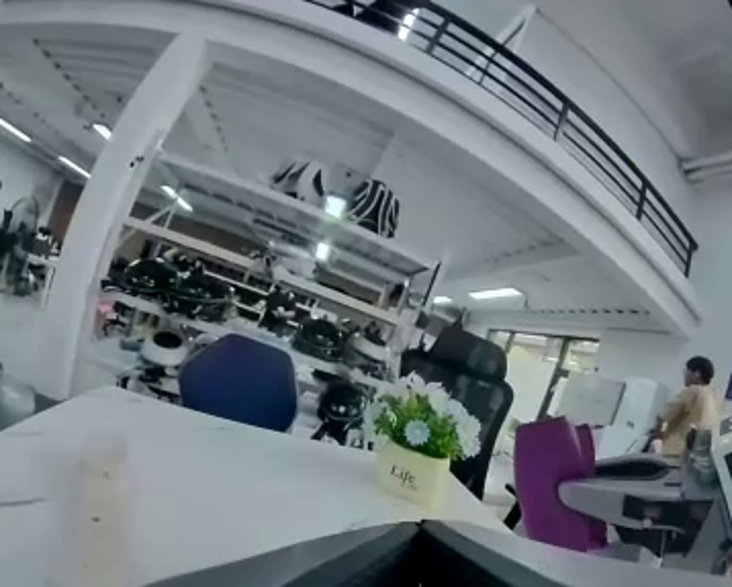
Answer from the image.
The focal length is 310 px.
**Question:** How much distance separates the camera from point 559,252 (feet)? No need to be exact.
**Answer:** 9

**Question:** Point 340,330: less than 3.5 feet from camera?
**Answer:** No

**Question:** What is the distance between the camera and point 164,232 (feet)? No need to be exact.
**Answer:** 6

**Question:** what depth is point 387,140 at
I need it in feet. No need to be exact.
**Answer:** 9

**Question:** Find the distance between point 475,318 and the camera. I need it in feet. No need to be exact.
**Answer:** 16

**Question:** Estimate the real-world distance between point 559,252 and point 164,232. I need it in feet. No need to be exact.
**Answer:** 11

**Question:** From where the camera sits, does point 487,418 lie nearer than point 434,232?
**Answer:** Yes

